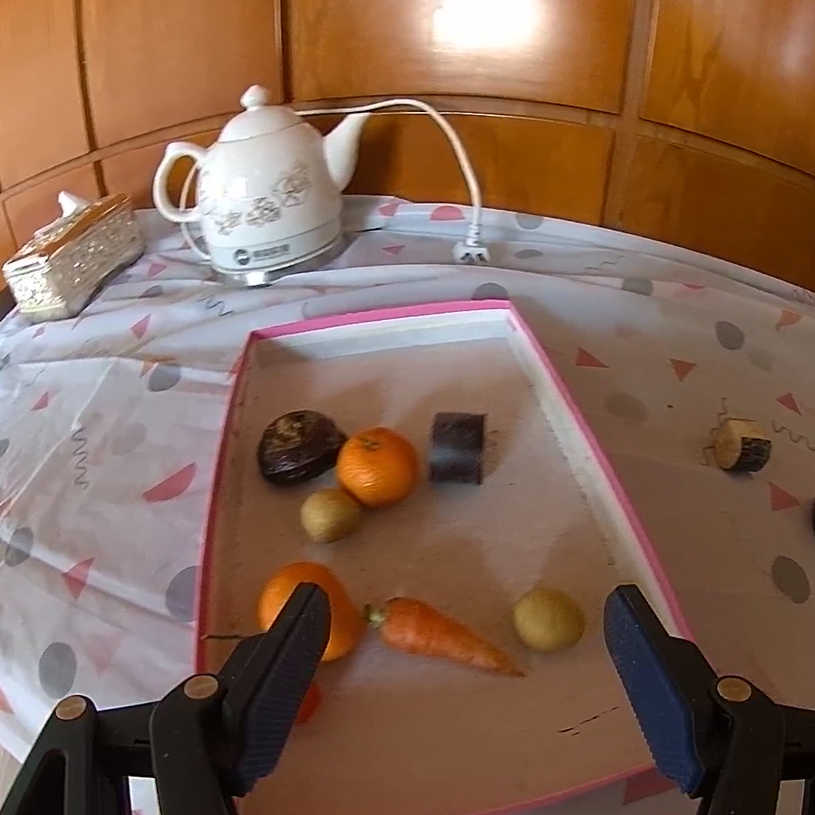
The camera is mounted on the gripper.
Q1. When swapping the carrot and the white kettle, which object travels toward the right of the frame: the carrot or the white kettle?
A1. The white kettle.

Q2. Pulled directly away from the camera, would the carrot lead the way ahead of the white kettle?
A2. No.

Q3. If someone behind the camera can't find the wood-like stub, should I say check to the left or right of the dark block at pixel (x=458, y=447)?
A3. Right.

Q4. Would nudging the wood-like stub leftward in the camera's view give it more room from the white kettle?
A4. No.

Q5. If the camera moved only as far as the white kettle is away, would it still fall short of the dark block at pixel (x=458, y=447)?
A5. No.

